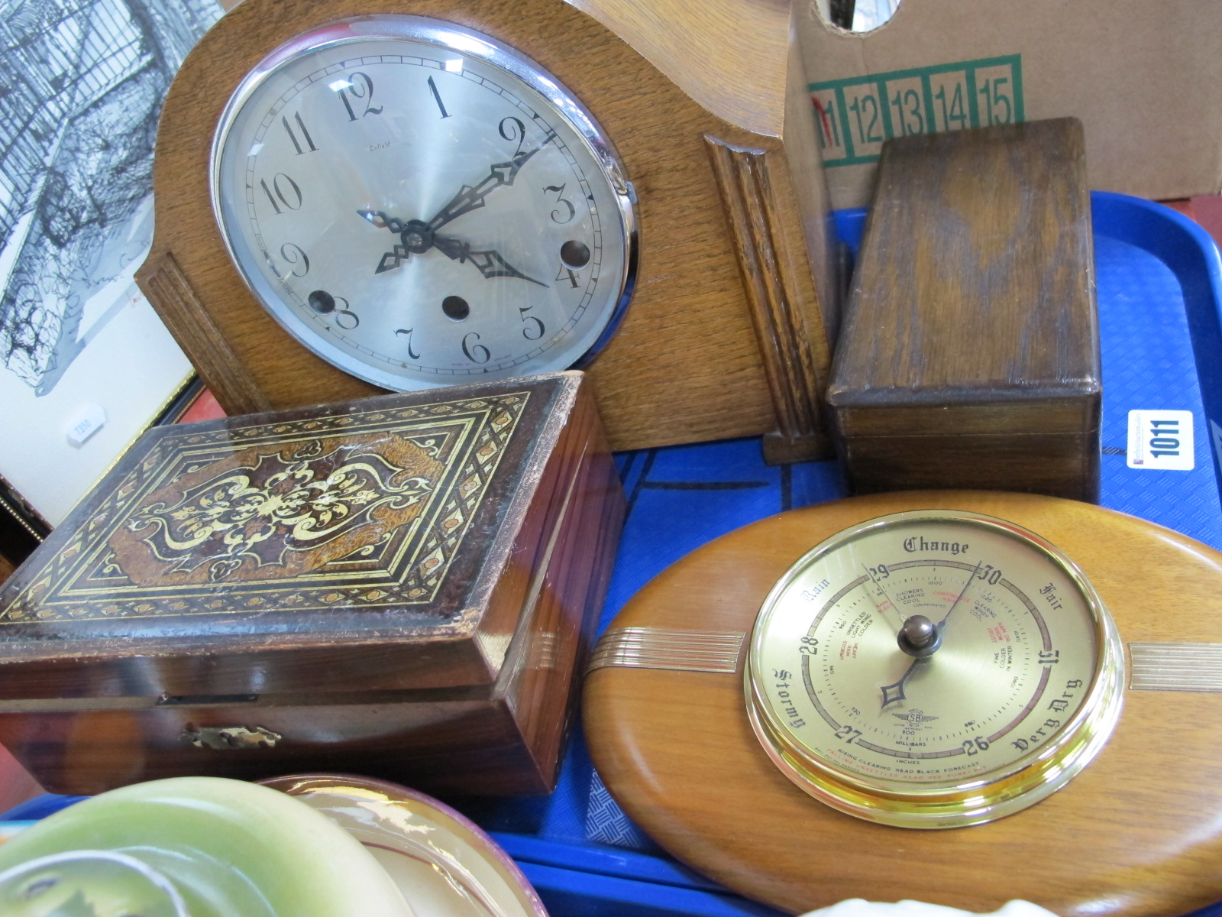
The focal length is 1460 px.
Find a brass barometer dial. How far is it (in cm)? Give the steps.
Position in the image: (932, 672)
Opposite edges: (745, 675), (1123, 664)
Size in the image = sqrt((1123 - 745)^2 + (675 - 664)^2) = 378 px
Physical size ≈ 11.4 cm
Distance from the camera = focal length * physical size / size in the image = 1460 * 11.4 / 378 = 44.0 cm
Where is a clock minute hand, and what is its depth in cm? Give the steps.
Position in the image: (484, 187)
Opposite edges: (429, 228), (555, 134)
Size in the image = sqrt((555 - 429)^2 + (228 - 134)^2) = 157 px
Physical size ≈ 5.6 cm
Distance from the camera = focal length * physical size / size in the image = 1460 * 5.6 / 157 = 52.1 cm
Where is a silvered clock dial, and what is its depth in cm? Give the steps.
Position in the image: (425, 203)
Opposite edges: (226, 108), (626, 302)
Size in the image = sqrt((626 - 226)^2 + (302 - 108)^2) = 445 px
Physical size ≈ 16.0 cm
Distance from the camera = focal length * physical size / size in the image = 1460 * 16.0 / 445 = 52.5 cm
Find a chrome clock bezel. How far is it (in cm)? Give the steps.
Position in the image: (458, 46)
Opposite edges: (220, 120), (635, 226)
Size in the image = sqrt((635 - 220)^2 + (226 - 120)^2) = 428 px
Physical size ≈ 14.6 cm
Distance from the camera = focal length * physical size / size in the image = 1460 * 14.6 / 428 = 49.8 cm
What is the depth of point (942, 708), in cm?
43.3
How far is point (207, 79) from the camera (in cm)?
51.5
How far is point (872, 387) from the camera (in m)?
0.49
